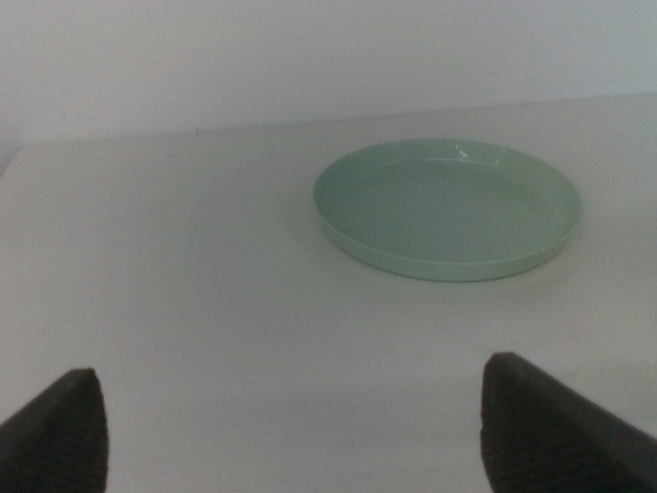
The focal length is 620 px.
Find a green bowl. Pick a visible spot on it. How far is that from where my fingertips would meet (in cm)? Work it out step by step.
Where the fingertips would meet: at (305, 398), depth ≈ 11.9 cm
Green bowl: at (445, 210), depth ≈ 46.5 cm
Ahead = object depth − fingertip depth = 46.5 − 11.9 = 34.6 cm
Right of the fingertips ≈ 11.6 cm
Down from the fingertips ≈ -5.8 cm
Distance = √(ahead² + right² + down²) = √(34.6² + 11.6² + (-5.8)²) = 37.0 cm
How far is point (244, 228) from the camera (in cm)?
46.7
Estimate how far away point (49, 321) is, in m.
0.385
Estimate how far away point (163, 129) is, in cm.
62.9
